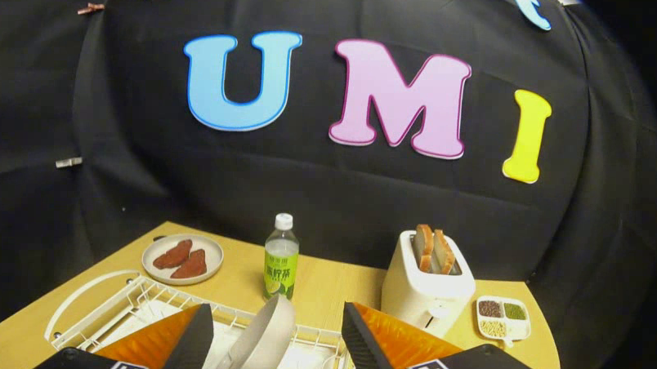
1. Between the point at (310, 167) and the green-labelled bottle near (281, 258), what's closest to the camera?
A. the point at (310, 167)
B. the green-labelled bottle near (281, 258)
B.
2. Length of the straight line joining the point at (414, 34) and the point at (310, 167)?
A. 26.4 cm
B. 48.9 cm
B.
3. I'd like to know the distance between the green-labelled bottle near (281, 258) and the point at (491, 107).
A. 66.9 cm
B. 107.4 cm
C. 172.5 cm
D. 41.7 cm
A.
